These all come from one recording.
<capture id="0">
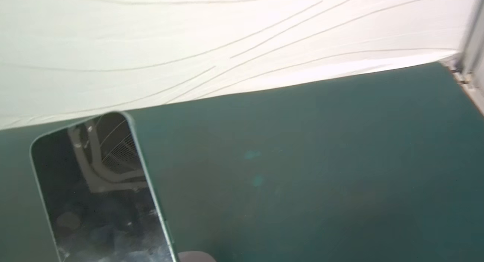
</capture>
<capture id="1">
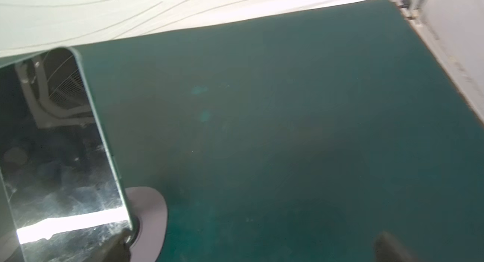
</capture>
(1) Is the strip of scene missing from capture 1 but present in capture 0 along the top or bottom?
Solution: top
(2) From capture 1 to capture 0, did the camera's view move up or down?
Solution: up
